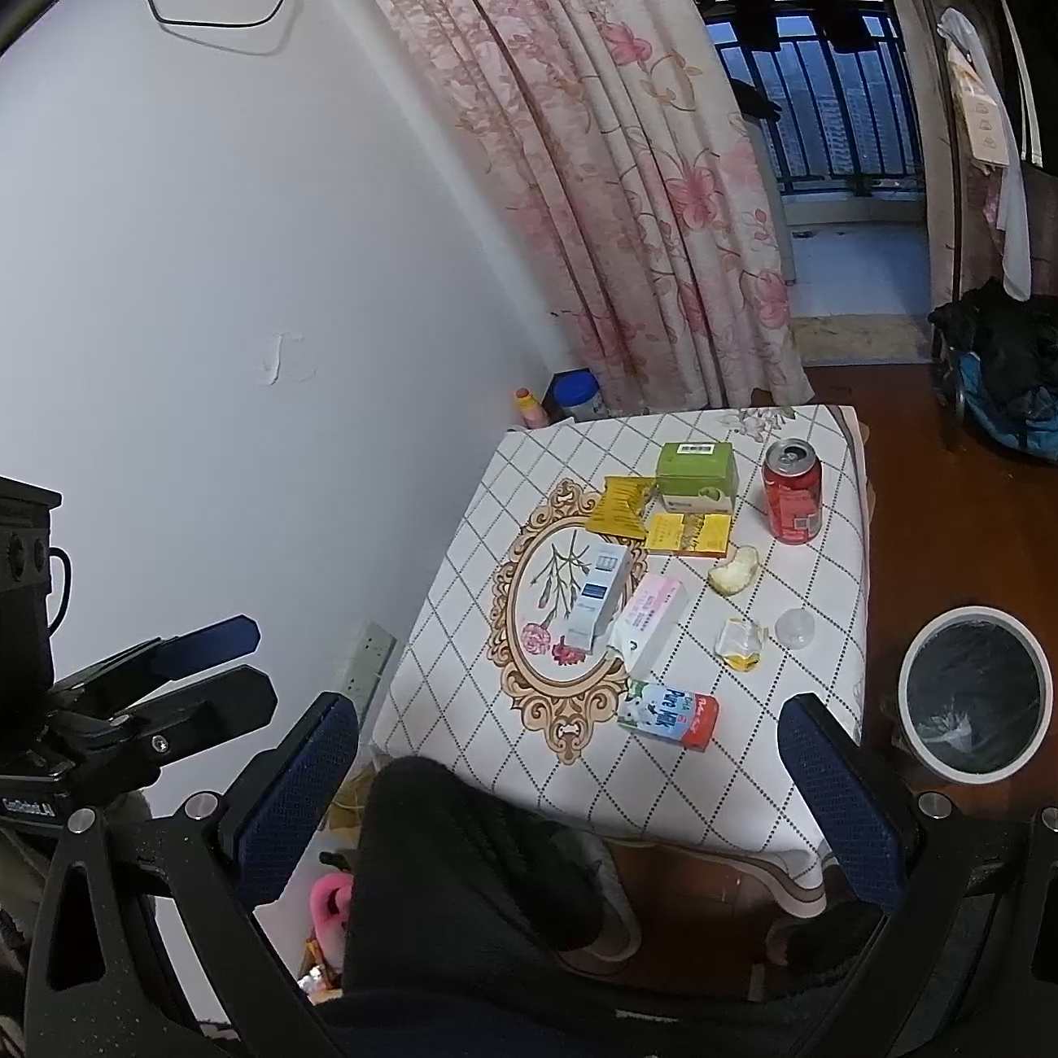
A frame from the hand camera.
200 mm: is the green box wider than that? Return JSON.
=> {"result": false}
Is the green box farther from the camera than the red cola can, or is it the other way around? Return JSON.
=> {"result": "green box"}
